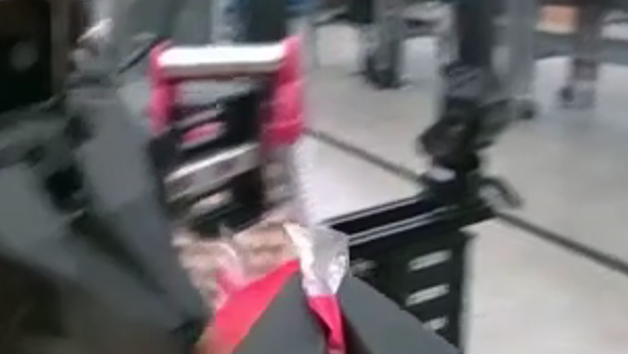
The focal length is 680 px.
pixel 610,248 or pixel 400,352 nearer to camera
pixel 400,352
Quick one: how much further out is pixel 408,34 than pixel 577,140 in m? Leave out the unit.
1.25
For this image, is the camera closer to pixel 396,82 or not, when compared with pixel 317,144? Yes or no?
no
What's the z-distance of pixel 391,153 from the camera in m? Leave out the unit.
3.64
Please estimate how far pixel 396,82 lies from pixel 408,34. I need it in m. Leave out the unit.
0.37
